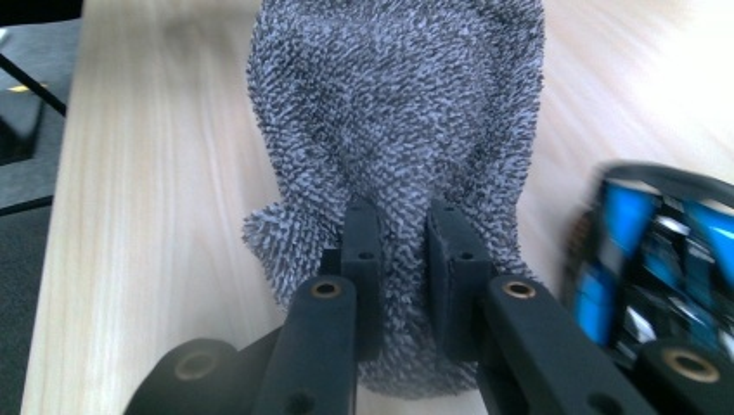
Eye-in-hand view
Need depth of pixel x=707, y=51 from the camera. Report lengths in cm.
24.2 cm
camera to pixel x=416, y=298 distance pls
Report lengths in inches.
3.4 in
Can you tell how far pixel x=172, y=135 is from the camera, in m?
0.219 m
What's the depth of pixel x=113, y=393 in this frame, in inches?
5.8 in
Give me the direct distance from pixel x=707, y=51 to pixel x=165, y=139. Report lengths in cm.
34.4 cm
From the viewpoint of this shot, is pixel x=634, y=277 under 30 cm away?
yes
